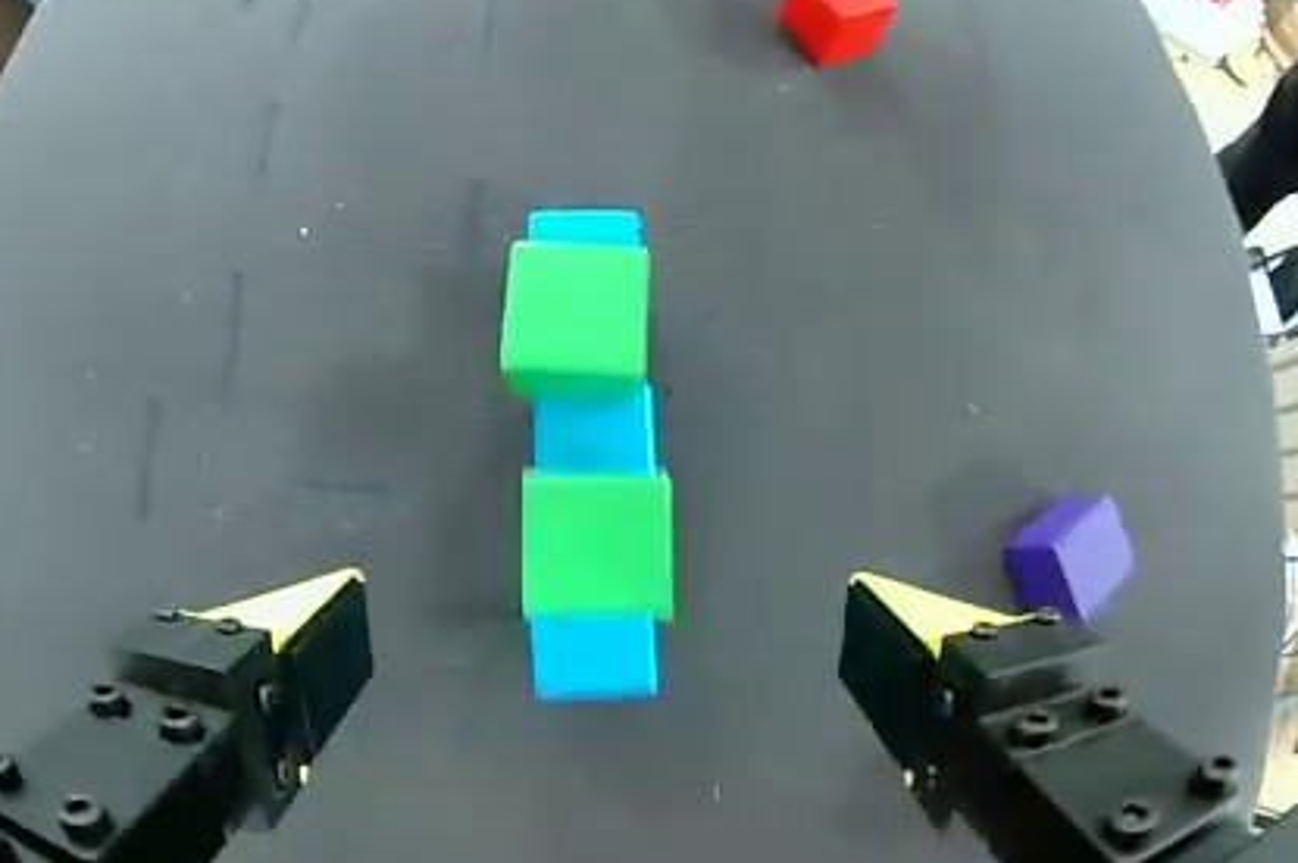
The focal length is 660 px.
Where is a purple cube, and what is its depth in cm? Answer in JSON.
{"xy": [1068, 561], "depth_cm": 15.5}
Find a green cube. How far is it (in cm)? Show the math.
Pixel: (595, 529)
Endpoints: (523, 545), (670, 545)
Size in pixels = 670 - 523 = 147 px
Actual size ≈ 3.0 cm
Depth = focal length * actual size / size in pixels = 660 * 3.0 / 147 = 13.5 cm
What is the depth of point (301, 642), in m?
0.079
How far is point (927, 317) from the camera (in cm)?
20.6
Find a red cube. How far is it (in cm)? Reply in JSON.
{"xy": [839, 7], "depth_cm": 20.5}
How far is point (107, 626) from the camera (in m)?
0.171
